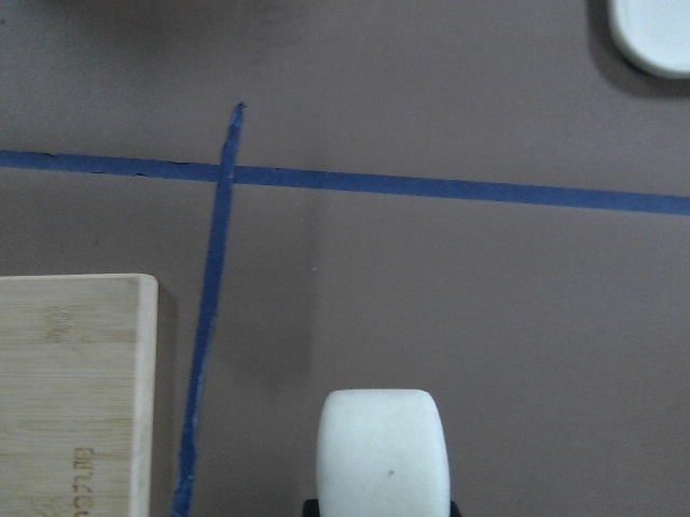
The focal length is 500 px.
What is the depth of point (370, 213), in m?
0.270
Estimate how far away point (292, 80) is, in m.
0.280
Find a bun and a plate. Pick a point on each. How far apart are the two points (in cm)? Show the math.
Bun: pixel (383, 453), depth ≈ 14.0 cm
Plate: pixel (657, 32), depth ≈ 27.2 cm
Difference in the image plane ≈ 24.0 cm
Depth difference = 27.2 − 14.0 = 13.2 cm
Straight-line distance = √(difference in the image plane² + depth difference²) = √(24.0² + 13.2²) = 27.4 cm
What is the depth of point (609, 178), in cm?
26.8
